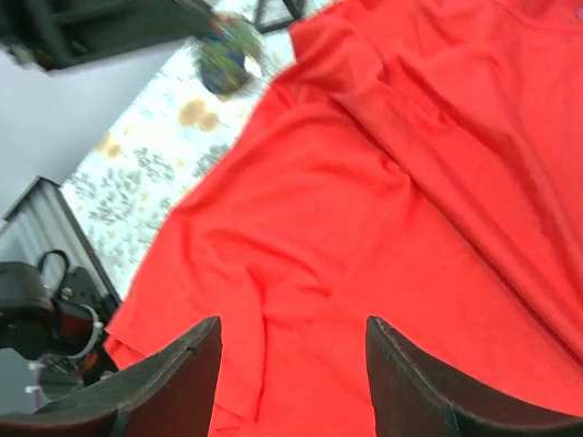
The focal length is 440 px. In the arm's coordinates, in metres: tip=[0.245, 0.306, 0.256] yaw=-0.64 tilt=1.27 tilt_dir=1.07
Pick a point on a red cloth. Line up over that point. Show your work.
Red cloth: pixel (436, 177)
Spot straight below the gripper: (423, 388)
Offset right in the image ≈ 0.033 m
Offset up in the image ≈ 0.177 m
Image right, in the arm's axes = (cos(yaw), sin(yaw)) = (cos(-0.64), sin(-0.64)) = (0.802, -0.597)
Image up, in the arm's axes = (-sin(yaw), cos(yaw)) = (0.597, 0.802)
Move = offset right · image right + offset up · image up = 0.033 · (0.802, -0.597) + 0.177 · (0.597, 0.802) = (0.132, 0.122) m
Goal = tip + move = (0.245, 0.306) + (0.132, 0.122) = (0.377, 0.428) m
Distance to move = √(0.132² + 0.122²) = 0.180 m
Lined up before the move (within 0.02 m)? 0.180 ≥ 0.02, so no
